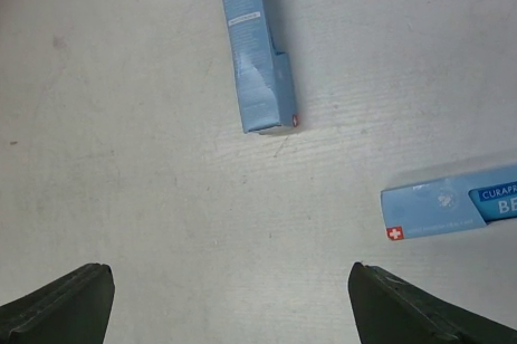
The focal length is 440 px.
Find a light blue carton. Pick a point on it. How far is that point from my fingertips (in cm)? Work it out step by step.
Where the fingertips would meet: at (223, 262), depth ≈ 14.9 cm
Light blue carton: at (461, 202), depth ≈ 28.6 cm
Forward = object depth − fingertip depth = 28.6 − 14.9 = 13.7 cm
Right of the fingertips ≈ 15.3 cm
Down from the fingertips ≈ -2.2 cm
Straight-line distance = √(forward² + right² + down²) = √(13.7² + 15.3² + (-2.2)²) = 20.7 cm
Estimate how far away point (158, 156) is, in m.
0.424
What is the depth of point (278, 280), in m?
0.384
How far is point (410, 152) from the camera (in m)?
0.328
